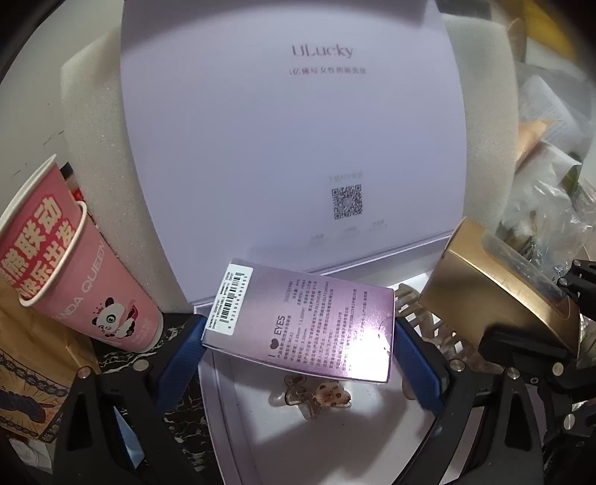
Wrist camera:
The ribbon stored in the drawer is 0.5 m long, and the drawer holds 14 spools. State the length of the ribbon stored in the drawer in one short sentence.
The ribbon is 0.5 m long.
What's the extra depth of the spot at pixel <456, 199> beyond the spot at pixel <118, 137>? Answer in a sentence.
From the viewpoint, the spot at pixel <456, 199> is farther than the spot at pixel <118, 137> by approximately 5.9 cm.
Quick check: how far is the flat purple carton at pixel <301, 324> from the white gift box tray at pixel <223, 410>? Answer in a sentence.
Going straight from the flat purple carton at pixel <301, 324> to the white gift box tray at pixel <223, 410> covers 8.5 cm.
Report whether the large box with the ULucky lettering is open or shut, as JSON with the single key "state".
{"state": "open"}
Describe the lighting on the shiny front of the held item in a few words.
Bright glare near the lower right
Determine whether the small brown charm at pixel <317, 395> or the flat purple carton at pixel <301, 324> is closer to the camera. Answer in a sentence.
In the depth comparison of the small brown charm at pixel <317, 395> and the flat purple carton at pixel <301, 324>, the closer one is the flat purple carton.
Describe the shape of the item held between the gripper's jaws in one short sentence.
It is a rectangular box with flat sides.
